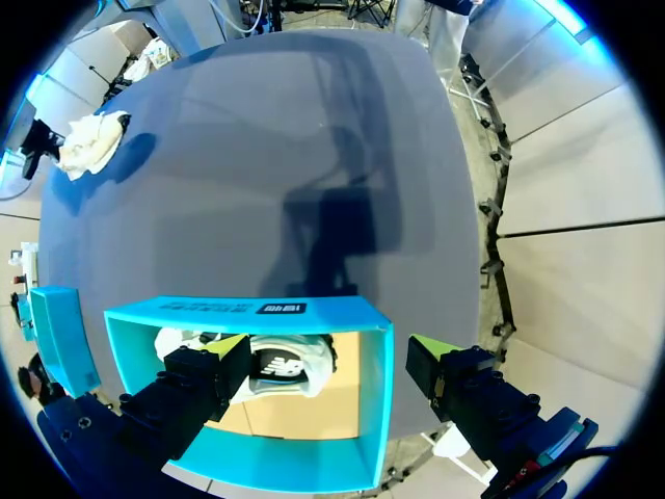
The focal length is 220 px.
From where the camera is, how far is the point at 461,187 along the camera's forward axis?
344 millimetres

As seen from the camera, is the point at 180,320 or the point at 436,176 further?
the point at 436,176

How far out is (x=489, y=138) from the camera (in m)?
1.19

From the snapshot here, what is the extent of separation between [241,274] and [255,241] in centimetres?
5.6

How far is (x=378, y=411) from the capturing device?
205 millimetres

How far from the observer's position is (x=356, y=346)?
0.32 m

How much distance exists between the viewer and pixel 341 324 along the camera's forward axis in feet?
0.63

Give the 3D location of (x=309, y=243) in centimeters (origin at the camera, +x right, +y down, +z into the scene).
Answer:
(-3.2, -1.6, 32.7)

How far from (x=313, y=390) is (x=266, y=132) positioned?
39.3 centimetres

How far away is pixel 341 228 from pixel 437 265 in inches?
6.86

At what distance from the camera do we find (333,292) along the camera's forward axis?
32.8cm

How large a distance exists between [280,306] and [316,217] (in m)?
0.14

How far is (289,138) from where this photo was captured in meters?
0.33

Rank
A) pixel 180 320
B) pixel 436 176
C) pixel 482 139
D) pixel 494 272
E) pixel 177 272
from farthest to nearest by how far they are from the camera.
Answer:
pixel 482 139
pixel 494 272
pixel 436 176
pixel 177 272
pixel 180 320

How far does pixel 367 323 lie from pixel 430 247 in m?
0.21

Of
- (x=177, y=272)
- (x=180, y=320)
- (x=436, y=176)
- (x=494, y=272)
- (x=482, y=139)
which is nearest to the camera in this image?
(x=180, y=320)

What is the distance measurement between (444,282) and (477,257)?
0.09 meters

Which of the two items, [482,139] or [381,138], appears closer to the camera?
[381,138]

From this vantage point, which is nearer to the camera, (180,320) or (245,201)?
(180,320)

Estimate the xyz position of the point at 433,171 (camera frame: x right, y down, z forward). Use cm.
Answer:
(18.3, -14.9, 34.1)

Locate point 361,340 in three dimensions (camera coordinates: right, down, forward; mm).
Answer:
(46, 130, 313)

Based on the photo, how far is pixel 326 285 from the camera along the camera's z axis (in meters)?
0.33

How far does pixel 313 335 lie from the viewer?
0.25 meters
